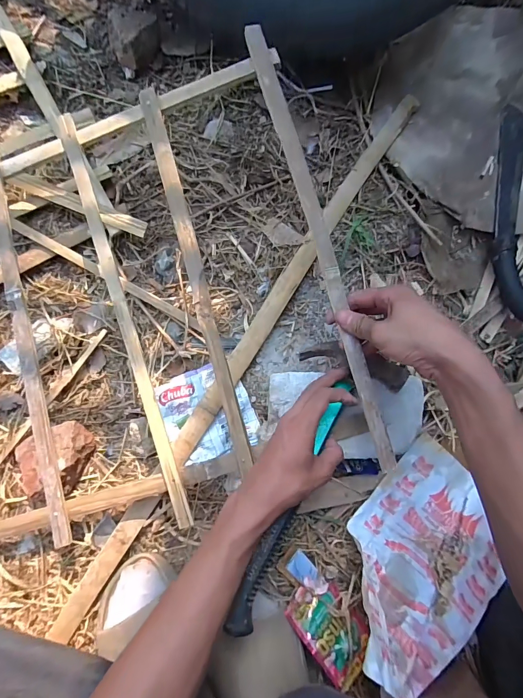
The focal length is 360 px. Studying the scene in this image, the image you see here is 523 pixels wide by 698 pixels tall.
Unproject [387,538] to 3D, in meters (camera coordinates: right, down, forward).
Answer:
(0.165, 0.249, 0.478)

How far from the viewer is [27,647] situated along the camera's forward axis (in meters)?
0.32

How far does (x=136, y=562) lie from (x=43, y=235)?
43.8 cm

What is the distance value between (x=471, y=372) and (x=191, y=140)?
19.45 inches

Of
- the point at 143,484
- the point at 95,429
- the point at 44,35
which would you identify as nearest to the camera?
the point at 143,484

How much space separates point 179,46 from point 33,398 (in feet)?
1.82

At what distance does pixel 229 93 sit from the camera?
0.57 meters

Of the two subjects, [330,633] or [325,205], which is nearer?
[330,633]

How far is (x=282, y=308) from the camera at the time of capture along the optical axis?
506 mm

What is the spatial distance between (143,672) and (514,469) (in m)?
0.33

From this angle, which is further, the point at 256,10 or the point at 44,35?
the point at 44,35

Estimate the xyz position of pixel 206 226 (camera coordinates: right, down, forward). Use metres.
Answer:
(-0.079, -0.176, 0.522)

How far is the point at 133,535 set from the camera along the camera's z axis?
0.45 metres

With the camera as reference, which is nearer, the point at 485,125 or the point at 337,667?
the point at 337,667

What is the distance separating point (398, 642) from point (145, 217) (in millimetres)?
650

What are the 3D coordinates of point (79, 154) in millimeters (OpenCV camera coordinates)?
(-214, -230, 429)

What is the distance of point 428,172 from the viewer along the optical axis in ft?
1.87

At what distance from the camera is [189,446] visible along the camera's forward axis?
46.4 centimetres

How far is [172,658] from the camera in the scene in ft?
0.92

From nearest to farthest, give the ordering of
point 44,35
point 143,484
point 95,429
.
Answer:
1. point 143,484
2. point 95,429
3. point 44,35

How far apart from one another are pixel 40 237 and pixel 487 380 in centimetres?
53.9

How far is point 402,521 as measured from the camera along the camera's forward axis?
0.48 m

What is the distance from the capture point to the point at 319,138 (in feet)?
1.86
